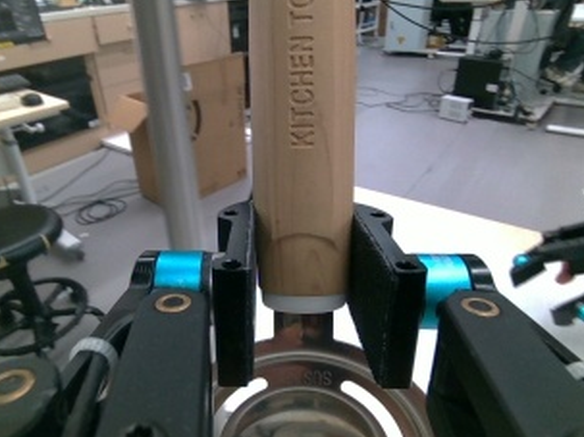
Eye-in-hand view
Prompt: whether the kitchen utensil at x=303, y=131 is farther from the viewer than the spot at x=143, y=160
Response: No

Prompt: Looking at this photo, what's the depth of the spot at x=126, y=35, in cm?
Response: 274.7 cm

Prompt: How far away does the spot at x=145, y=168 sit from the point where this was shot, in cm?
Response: 199.8 cm

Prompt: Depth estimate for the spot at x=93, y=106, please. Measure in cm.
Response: 270.6 cm

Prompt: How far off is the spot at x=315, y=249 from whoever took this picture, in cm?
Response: 8.4 cm

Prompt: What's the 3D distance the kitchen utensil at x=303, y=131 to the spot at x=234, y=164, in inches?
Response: 86.8 in

